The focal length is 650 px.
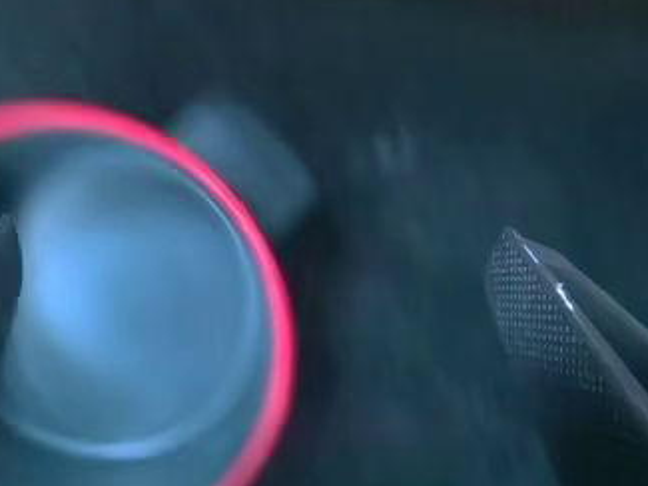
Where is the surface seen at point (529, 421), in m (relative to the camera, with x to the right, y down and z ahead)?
(0.082, 0.073, 0.279)

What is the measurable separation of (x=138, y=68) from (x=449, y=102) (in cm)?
12.1

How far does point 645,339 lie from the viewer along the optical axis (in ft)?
0.337

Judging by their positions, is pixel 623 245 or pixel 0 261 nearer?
pixel 0 261

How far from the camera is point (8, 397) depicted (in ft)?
0.826

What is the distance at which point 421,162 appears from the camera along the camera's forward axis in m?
0.265

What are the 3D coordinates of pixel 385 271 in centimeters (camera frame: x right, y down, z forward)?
(2.3, 1.2, 26.7)

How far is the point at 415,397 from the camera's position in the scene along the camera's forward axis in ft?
0.891

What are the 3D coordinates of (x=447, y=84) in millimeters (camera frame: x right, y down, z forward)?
(45, -60, 263)

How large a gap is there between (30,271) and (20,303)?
14 millimetres

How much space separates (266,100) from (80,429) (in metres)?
0.155

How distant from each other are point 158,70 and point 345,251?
0.102 m

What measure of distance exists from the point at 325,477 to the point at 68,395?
0.370 ft

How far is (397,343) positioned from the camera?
10.60 inches

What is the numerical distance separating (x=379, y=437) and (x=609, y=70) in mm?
167

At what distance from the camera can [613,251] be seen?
276mm

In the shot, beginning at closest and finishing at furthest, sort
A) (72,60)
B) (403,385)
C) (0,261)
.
(0,261)
(72,60)
(403,385)

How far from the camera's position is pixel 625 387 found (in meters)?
0.094

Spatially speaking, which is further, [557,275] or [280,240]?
[280,240]

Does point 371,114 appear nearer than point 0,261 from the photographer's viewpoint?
No

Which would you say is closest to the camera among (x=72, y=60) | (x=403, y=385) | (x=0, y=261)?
(x=0, y=261)

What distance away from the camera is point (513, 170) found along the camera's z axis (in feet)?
0.883

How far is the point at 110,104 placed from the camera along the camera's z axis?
0.247 meters
